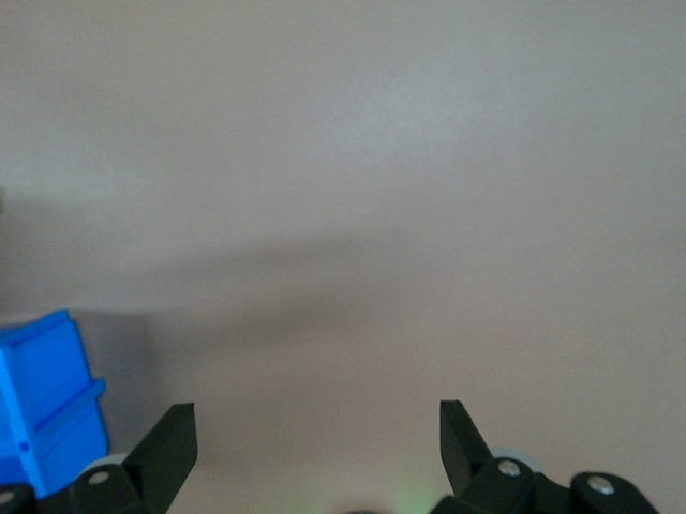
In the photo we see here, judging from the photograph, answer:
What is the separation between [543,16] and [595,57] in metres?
0.083

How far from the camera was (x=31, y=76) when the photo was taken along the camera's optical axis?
1.780 feet

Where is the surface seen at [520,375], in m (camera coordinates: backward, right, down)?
(-0.608, 0.257, 0.172)

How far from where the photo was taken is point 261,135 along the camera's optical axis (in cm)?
54.9

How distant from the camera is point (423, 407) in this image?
62.2 centimetres

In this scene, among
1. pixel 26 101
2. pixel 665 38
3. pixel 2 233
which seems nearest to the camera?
pixel 665 38

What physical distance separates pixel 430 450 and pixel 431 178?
1.353 feet

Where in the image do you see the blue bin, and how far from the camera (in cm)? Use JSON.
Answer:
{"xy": [48, 411], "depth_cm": 53.0}

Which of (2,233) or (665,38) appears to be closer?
(665,38)

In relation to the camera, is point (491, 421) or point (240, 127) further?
point (491, 421)

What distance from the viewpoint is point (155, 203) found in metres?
0.573

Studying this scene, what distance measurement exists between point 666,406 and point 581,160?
1.290 ft

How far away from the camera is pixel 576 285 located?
0.578 metres

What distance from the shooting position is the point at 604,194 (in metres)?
0.551

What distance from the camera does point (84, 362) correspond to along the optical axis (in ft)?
2.017

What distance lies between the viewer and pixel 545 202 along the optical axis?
1.823 feet

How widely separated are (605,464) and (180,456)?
0.719 m

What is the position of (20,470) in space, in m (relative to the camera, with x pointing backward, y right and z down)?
(-0.616, -0.485, 0.317)
